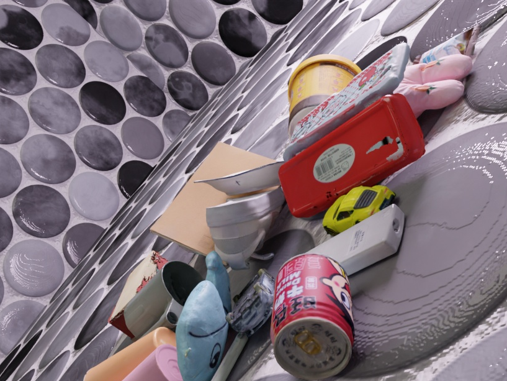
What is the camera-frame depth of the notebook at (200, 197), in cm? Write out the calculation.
Opposite edges: (244, 150), (179, 244)
Actual size across the line of sight: about 18.9 cm
Size in the image = sqrt((244 - 179)^2 + (244 - 150)^2) = 114 px
Focal length: about 570 px
Depth = focal length * actual size / size in the image = 570 * 18.9 / 114 = 94.5 cm
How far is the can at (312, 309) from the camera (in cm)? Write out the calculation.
Opposite edges: (312, 253), (312, 380)
Actual size across the line of sight: about 10.5 cm
Size in the image = 380 - 253 = 127 px
Depth = focal length * actual size / size in the image = 570 * 10.5 / 127 = 47.1 cm
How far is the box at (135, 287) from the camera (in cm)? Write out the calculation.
Opposite edges: (156, 251), (120, 331)
Actual size across the line of sight: about 15.6 cm
Size in the image = sqrt((156 - 120)^2 + (331 - 251)^2) = 88 px
Depth = focal length * actual size / size in the image = 570 * 15.6 / 88 = 101.0 cm
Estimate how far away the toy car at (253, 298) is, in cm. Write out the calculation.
Opposite edges: (274, 280), (234, 330)
Actual size across the line of sight: about 7.2 cm
Size in the image = sqrt((274 - 234)^2 + (330 - 280)^2) = 64 px
Depth = focal length * actual size / size in the image = 570 * 7.2 / 64 = 64.1 cm
